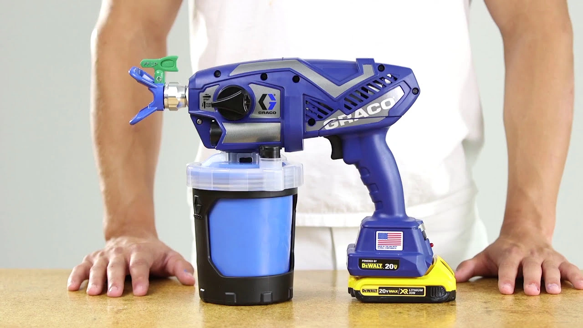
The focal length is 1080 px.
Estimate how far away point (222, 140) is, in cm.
113.6
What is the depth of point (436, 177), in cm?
145.6
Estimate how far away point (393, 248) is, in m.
1.161
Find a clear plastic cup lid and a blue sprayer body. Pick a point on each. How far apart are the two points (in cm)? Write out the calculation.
Clear plastic cup lid: at (243, 172), depth ~ 112.2 cm
Blue sprayer body: at (319, 114), depth ~ 114.1 cm
Gap across the image ~ 10.1 cm
Depth gap = 114.1 - 112.2 = 1.9 cm
Straight-line distance = sqrt(gap across the image**2 + depth gap**2) = sqrt(10.1**2 + 1.9**2) = 10.3 cm
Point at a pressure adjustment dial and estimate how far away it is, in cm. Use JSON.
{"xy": [232, 103], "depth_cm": 111.8}
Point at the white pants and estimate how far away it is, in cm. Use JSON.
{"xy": [440, 231], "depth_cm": 148.4}
